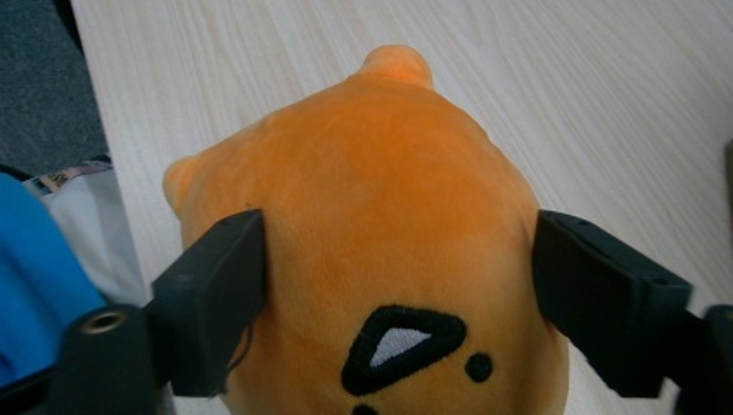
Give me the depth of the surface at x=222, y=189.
0.099 meters
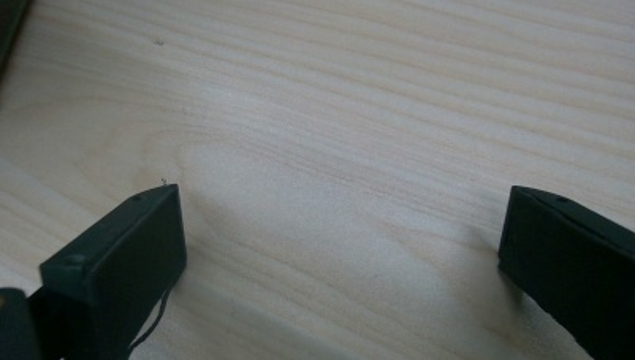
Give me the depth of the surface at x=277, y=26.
0.142 meters
